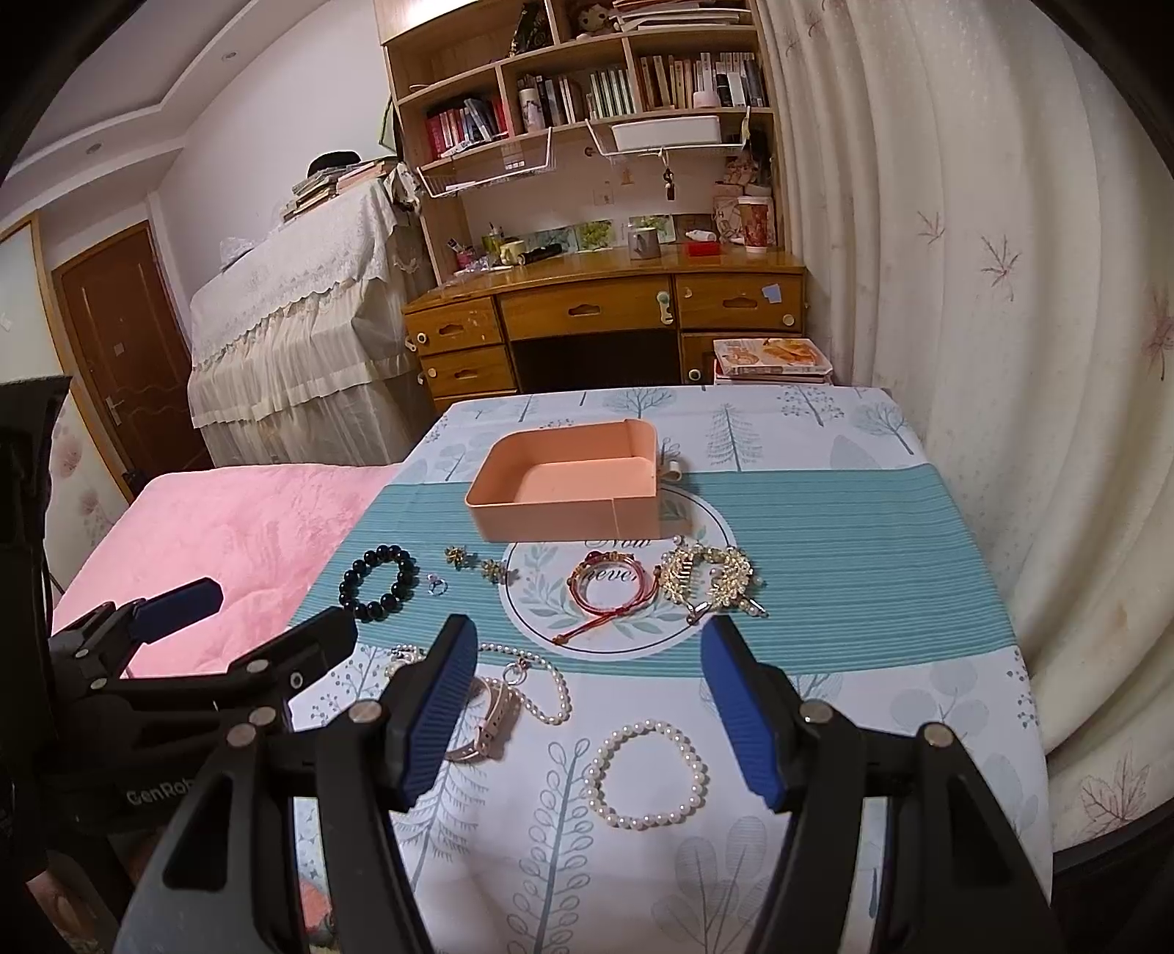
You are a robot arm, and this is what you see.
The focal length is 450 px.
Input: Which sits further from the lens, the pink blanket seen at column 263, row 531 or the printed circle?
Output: Of the two, the printed circle and the pink blanket, the farther is the pink blanket.
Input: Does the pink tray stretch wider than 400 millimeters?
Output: No
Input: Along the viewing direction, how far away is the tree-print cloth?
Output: The tree-print cloth appears at a camera distance of 206 millimeters.
